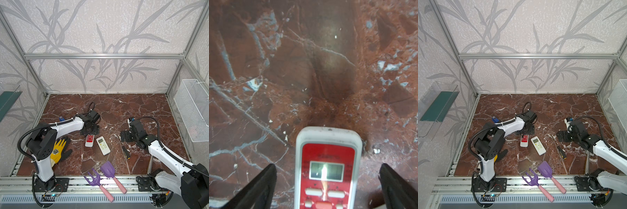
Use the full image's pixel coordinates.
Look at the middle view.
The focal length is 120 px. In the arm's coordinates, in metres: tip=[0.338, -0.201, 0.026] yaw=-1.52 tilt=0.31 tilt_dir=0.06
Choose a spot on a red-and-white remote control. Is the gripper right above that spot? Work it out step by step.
Red-and-white remote control: at (328, 153)
Spot straight below the gripper: (326, 170)
Offset right in the image ≈ 0.001 m
Offset up in the image ≈ 0.014 m
Image right, in the arm's axes = (cos(yaw), sin(yaw)) = (cos(-1.52), sin(-1.52)) = (0.051, -0.999)
Image up, in the arm's axes = (-sin(yaw), cos(yaw)) = (0.999, 0.051)
Move = offset right · image right + offset up · image up = 0.001 · (0.051, -0.999) + 0.014 · (0.999, 0.051) = (0.014, 0.000) m
Goal = tip + move = (0.338, -0.201) + (0.014, 0.000) = (0.352, -0.201) m
Distance to move = √(0.014² + 0.000²) = 0.014 m
Lined up (within 0.02 m)? 0.014 < 0.02, so yes
